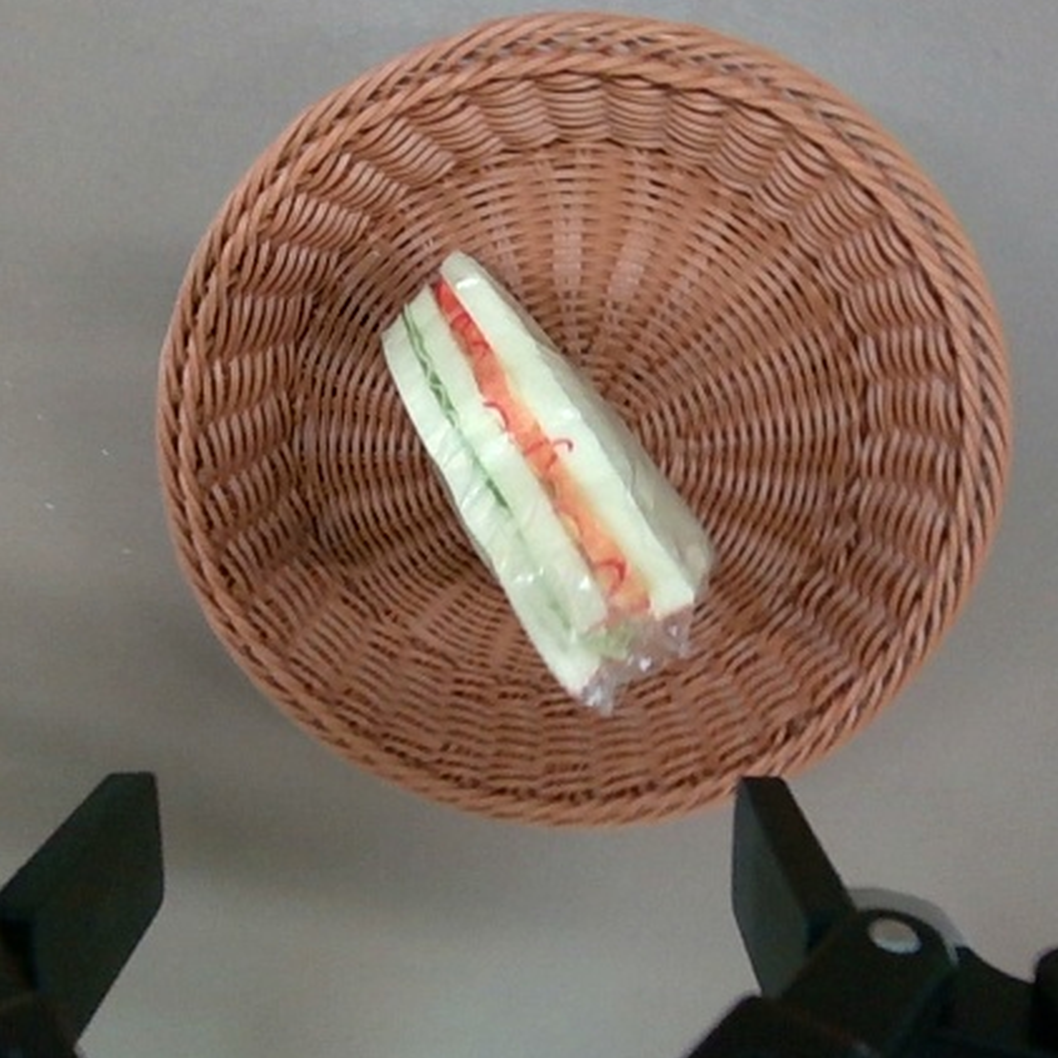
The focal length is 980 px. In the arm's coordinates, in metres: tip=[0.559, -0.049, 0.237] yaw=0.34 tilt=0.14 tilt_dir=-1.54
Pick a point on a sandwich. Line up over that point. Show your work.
Sandwich: pixel (544, 473)
Where the gripper would land: (503, 512)
Gap right in the picture ≈ 0.012 m
Gap up in the picture ≈ 0.013 m
Picture right, in the arm's axes = (cos(yaw), sin(yaw)) = (cos(0.34), sin(0.34)) = (0.943, 0.333)
Picture up, in the arm's axes = (-sin(yaw), cos(yaw)) = (-0.333, 0.943)
Move = gap right × picture right + gap up × picture up = 0.012 × (0.943, 0.333) + 0.013 × (-0.333, 0.943) = (0.007, 0.016) m
New position = tip + move = (0.559, -0.049) + (0.007, 0.016) = (0.566, -0.033) m
Distance to move = √(0.007² + 0.016²) = 0.017 m
Lined up before moving (within 0.02 m)? 0.017 < 0.02, so yes
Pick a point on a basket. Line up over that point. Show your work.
Basket: pixel (823, 365)
Where the gripper would land: (503, 512)
Gap right in the picture ≈ 0.116 m
Gap up in the picture ≈ 0.030 m
Picture right, in the arm's axes = (cos(yaw), sin(yaw)) = (cos(0.34), sin(0.34)) = (0.943, 0.333)
Picture up, in the arm's axes = (-sin(yaw), cos(yaw)) = (-0.333, 0.943)
Move = gap right × picture right + gap up × picture up = 0.116 × (0.943, 0.333) + 0.030 × (-0.333, 0.943) = (0.099, 0.067) m
New position = tip + move = (0.559, -0.049) + (0.099, 0.067) = (0.658, 0.018) m
Distance to move = √(0.099² + 0.067²) = 0.120 m
Lined up before moving (within 0.02 m)? 0.120 ≥ 0.02, so no
